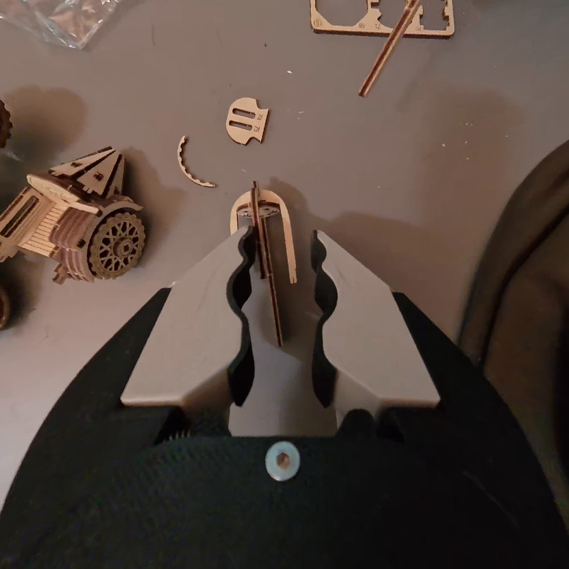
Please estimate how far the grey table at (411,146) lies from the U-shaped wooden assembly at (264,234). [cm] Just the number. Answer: 10.6
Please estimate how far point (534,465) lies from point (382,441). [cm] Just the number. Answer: 2.8
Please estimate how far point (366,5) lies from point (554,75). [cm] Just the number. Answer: 13.2
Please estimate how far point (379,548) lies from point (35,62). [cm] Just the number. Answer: 24.5
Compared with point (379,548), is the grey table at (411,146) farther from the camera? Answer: yes
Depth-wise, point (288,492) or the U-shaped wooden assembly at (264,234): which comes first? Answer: point (288,492)
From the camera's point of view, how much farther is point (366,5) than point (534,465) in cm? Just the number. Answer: 11.1
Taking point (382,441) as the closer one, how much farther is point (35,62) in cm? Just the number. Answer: 9.7
